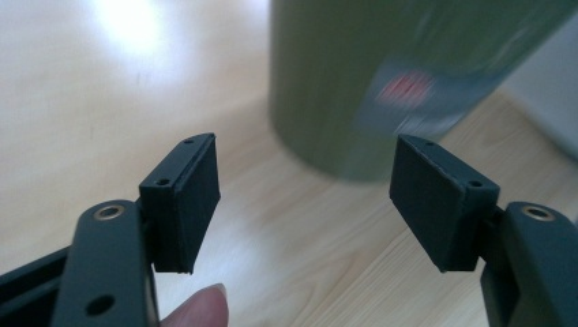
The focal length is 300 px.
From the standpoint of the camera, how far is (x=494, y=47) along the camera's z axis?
0.491 feet

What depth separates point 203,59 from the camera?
0.338m

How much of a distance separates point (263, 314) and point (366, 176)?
0.134m

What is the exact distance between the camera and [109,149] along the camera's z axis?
0.808 feet

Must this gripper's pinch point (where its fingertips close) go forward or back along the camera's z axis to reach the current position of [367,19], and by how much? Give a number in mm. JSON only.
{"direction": "forward", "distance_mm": 36}

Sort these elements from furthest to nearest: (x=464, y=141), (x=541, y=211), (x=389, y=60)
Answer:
(x=464, y=141), (x=389, y=60), (x=541, y=211)

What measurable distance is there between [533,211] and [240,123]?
0.804ft

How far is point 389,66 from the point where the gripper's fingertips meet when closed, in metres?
0.087

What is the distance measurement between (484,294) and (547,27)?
5.97 inches

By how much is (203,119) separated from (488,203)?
251mm

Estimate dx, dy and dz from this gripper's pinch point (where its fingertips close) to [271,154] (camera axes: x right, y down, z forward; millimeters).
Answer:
(-20, -3, 160)

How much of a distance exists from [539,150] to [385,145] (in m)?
0.238

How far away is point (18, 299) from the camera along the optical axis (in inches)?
2.35

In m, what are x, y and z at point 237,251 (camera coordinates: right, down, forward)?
(-0.036, 0.063, 0.211)

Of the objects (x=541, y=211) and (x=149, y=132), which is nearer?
(x=541, y=211)

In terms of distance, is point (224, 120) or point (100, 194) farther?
point (224, 120)

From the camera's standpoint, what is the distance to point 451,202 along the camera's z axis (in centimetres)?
7.8

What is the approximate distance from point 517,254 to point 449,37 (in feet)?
0.390

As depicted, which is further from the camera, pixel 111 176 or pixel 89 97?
pixel 89 97

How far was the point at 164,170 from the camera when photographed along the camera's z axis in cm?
8.2

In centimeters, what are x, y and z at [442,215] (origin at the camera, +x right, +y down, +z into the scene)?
(4.3, 1.5, 8.2)

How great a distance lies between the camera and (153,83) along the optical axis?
0.988 ft

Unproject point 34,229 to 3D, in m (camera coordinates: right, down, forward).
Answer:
(-0.172, 0.045, 0.199)

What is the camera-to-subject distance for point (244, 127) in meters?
0.283

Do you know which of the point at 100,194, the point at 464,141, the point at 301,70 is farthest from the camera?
the point at 464,141

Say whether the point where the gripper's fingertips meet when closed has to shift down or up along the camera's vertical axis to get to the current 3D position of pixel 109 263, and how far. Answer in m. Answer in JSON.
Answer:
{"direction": "down", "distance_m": 0.024}

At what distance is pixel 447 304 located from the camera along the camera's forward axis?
0.210 m
